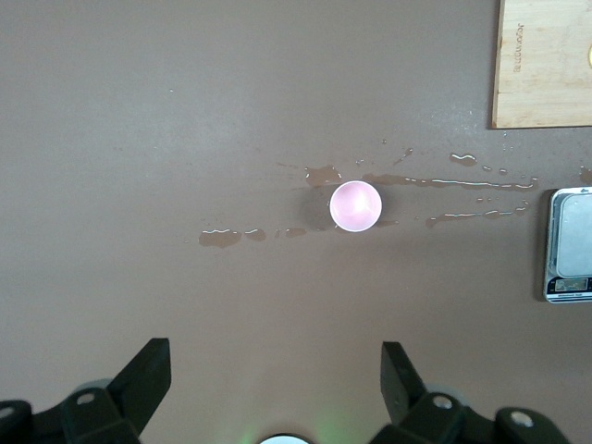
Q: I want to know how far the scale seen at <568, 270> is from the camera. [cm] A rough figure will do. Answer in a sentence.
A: The z-distance from the camera to the scale seen at <568, 270> is 60 centimetres.
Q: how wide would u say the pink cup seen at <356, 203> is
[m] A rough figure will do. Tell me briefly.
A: The pink cup seen at <356, 203> is roughly 0.08 metres across.
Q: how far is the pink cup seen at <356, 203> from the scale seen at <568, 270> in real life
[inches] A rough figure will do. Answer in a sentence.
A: As the crow flies, the scale seen at <568, 270> to the pink cup seen at <356, 203> is 15 inches.
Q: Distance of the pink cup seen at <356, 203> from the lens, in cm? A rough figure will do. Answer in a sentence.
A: The range from the camera to the pink cup seen at <356, 203> is 57 centimetres.
